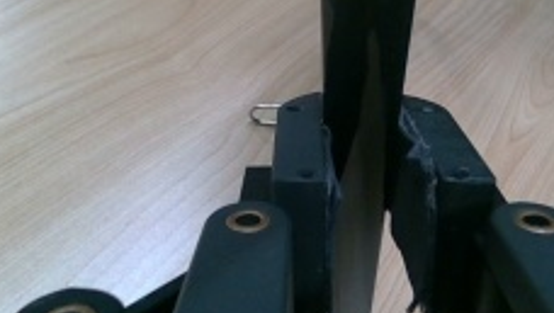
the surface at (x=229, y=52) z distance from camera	333 mm
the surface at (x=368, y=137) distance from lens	92 mm
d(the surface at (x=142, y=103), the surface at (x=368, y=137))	225 mm
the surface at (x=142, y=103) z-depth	296 mm
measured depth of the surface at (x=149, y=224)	257 mm
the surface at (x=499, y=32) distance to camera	409 mm
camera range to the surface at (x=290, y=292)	66 mm
